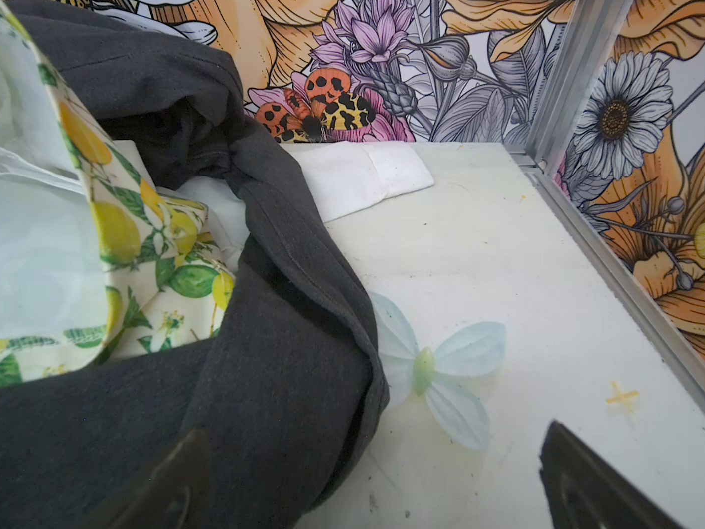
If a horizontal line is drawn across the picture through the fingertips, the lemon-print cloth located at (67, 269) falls above it.
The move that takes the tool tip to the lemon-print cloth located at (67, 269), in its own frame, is 5 inches to the left, 1 inch up and 2 inches forward.
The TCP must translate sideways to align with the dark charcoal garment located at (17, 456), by 4 inches to the left.
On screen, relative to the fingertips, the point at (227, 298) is higher.
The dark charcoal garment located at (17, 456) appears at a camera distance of 4 inches.
